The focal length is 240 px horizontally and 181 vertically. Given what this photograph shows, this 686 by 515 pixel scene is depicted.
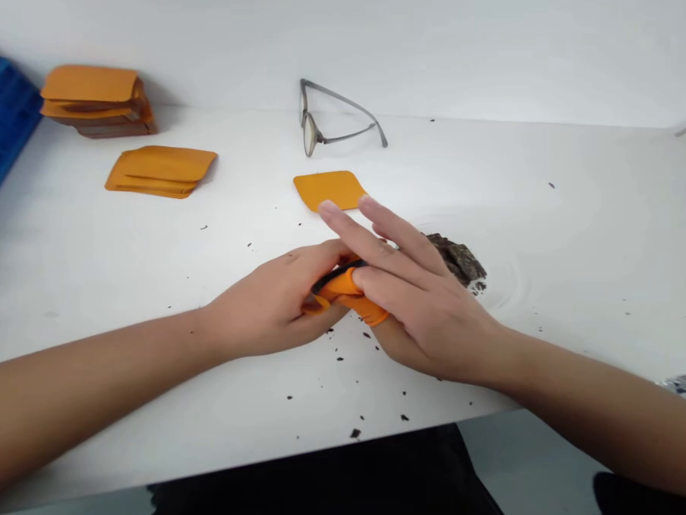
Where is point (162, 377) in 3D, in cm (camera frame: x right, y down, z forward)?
(-10.8, 9.5, 13.5)

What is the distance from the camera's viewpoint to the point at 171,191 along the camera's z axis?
23.4cm

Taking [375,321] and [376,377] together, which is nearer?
[375,321]

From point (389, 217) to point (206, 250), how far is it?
0.573 ft

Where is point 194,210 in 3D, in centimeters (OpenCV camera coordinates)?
(-15.2, -6.3, 23.2)

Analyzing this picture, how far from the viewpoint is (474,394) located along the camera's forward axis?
0.20 meters

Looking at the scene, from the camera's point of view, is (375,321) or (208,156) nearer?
(375,321)

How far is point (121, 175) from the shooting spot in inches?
8.94

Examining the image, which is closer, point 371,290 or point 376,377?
point 371,290

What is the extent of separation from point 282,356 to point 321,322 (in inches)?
2.89

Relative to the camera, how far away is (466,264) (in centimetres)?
24.9

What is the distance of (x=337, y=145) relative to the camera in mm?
320

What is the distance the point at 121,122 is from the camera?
23.5 cm

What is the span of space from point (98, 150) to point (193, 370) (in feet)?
1.05

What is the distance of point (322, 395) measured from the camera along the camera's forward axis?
181 millimetres

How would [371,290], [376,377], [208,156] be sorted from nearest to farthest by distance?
1. [371,290]
2. [376,377]
3. [208,156]

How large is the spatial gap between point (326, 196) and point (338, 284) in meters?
0.18

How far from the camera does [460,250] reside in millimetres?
257

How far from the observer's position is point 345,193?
0.28m

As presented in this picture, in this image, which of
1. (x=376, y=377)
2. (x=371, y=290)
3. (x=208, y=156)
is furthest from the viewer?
(x=208, y=156)

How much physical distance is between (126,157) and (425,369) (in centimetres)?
37.4

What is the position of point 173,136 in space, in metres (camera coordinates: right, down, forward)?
(-0.201, -0.190, 0.268)

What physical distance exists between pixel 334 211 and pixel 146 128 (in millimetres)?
299
